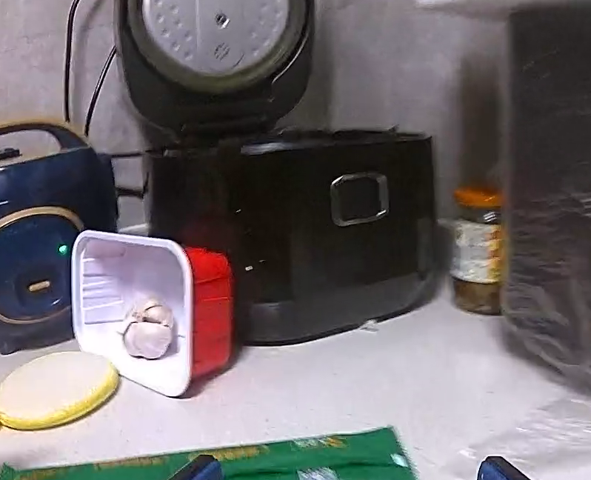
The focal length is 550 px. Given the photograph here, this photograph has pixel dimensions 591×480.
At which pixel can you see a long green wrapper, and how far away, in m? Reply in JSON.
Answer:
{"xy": [266, 478], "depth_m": 0.278}

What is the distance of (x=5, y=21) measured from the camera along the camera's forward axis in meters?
0.636

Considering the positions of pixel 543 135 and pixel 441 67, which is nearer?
pixel 543 135

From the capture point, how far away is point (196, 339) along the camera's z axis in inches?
15.58

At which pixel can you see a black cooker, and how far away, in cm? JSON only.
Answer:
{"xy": [333, 226], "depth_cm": 44.7}

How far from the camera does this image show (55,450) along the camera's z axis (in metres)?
0.337

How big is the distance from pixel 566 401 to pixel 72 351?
0.412 metres

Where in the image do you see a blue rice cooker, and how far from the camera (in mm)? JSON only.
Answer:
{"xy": [21, 232], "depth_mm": 467}

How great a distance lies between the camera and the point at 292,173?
0.434 meters

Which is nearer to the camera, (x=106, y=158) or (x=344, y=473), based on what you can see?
(x=344, y=473)

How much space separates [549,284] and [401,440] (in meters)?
0.148

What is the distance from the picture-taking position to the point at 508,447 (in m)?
0.296

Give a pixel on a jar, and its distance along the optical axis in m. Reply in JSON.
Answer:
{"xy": [477, 247], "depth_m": 0.493}

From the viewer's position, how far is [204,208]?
0.464m

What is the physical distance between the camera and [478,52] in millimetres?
572

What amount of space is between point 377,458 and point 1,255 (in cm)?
37.9

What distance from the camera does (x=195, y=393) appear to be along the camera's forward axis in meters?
0.405

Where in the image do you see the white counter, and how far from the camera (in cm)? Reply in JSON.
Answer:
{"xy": [340, 382], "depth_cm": 40.6}

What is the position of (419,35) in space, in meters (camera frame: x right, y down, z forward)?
(0.145, -0.256, 0.636)

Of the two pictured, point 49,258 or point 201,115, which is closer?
point 49,258

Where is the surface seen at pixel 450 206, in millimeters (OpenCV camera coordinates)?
(159, -38, 557)

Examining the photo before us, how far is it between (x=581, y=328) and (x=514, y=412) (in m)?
0.073

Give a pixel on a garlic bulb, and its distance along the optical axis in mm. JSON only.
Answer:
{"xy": [149, 323], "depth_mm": 452}
